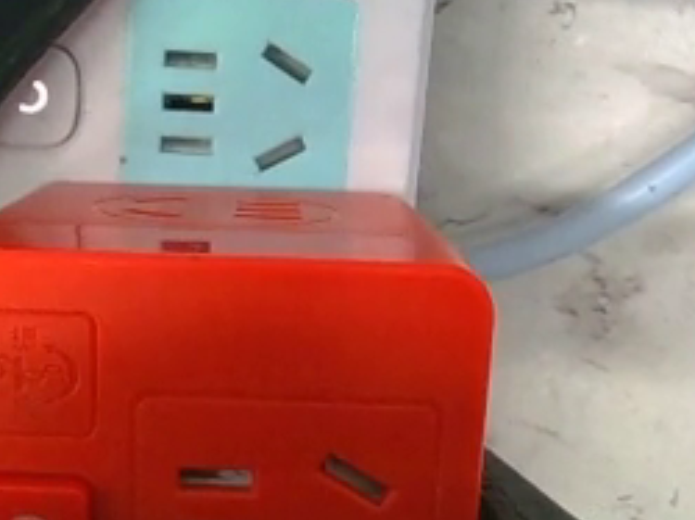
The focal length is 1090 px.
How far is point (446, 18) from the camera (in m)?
0.200
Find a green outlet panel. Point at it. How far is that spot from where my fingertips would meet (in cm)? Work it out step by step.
Where the fingertips would meet: pixel (213, 476), depth ~ 14.9 cm
Green outlet panel: pixel (240, 76), depth ~ 16.0 cm
Forward = object depth - fingertip depth = 16.0 - 14.9 = 1.1 cm
Right of the fingertips ~ 0.3 cm
Down from the fingertips ~ -5.7 cm
Distance = sqrt(forward**2 + right**2 + down**2) = sqrt(1.1**2 + 0.3**2 + (-5.7)**2) = 5.8 cm
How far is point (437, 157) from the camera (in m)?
0.209
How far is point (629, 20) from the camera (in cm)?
18.9
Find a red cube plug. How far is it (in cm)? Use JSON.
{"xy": [195, 496], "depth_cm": 10.8}
